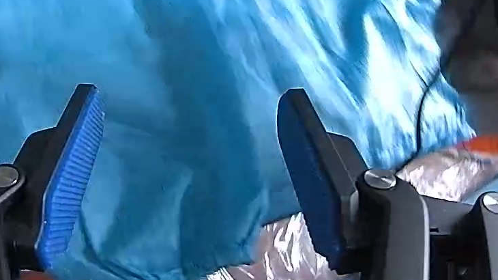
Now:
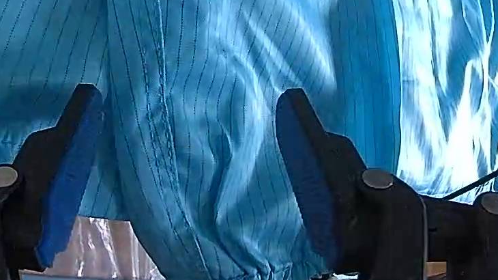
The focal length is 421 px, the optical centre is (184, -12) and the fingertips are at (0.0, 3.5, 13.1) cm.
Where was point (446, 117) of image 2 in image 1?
[353, 80]
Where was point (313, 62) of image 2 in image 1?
[151, 114]
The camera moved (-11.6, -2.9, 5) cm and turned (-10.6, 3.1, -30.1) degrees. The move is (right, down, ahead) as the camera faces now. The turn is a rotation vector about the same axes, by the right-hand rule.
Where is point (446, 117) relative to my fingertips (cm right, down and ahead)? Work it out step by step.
Match in image 1: (353, 80)
Lens distortion: too large to triangulate
Depth ≈ 24.5 cm
Right of the camera ≈ 18.5 cm
Down from the camera ≈ 9.1 cm
Offset = (right, down, depth) − fingertips = (18.5, 9.1, 24.5) − (0.0, 3.5, 13.1) = (18.5, 5.6, 11.4) cm
If I closed now, would that point be between the fingertips? no
